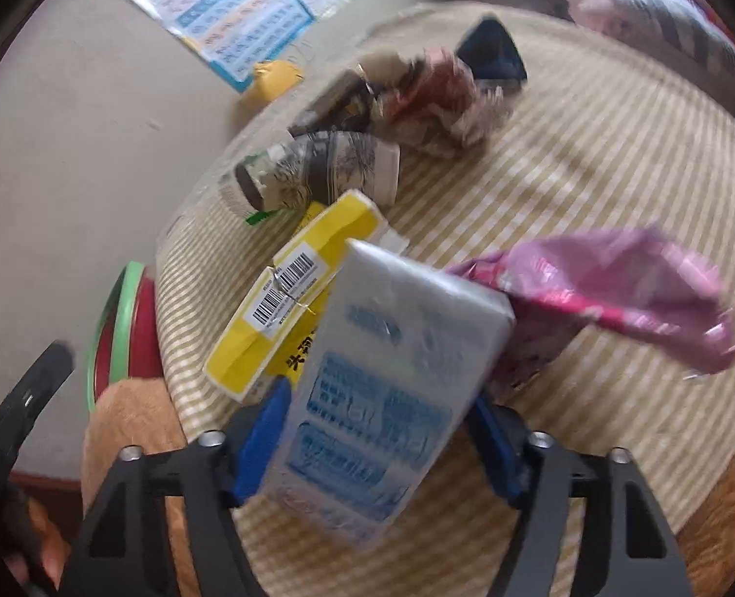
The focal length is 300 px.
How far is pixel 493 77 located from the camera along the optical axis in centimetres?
16.0

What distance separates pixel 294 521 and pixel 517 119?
0.959 ft

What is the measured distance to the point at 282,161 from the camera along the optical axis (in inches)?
6.35

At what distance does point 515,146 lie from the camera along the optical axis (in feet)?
0.497

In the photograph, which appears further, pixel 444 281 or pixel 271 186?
pixel 271 186

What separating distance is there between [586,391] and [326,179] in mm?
169

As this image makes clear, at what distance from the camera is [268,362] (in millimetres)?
137

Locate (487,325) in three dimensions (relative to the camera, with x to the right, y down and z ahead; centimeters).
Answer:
(3.3, 0.7, 7.8)

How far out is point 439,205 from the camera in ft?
0.531

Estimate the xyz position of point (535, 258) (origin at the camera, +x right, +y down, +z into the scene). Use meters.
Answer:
(0.056, -0.014, 0.088)

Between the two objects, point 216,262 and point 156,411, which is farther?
point 216,262

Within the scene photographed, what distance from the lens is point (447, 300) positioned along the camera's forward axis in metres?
0.082

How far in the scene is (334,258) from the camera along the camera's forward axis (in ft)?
0.462

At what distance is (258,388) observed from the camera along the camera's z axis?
0.456 ft

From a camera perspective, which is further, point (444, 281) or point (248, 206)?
point (248, 206)

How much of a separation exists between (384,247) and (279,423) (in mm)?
95

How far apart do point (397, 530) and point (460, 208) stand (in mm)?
174

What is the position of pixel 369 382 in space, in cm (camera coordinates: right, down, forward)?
(0.1, 2.6, 9.0)

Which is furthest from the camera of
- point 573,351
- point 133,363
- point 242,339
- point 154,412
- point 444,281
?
point 133,363

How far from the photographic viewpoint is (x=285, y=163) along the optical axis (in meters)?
0.161

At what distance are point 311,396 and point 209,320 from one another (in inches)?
6.58

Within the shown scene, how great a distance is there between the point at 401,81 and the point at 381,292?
127 millimetres

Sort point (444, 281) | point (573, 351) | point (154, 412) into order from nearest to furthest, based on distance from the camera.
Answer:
point (444, 281)
point (573, 351)
point (154, 412)
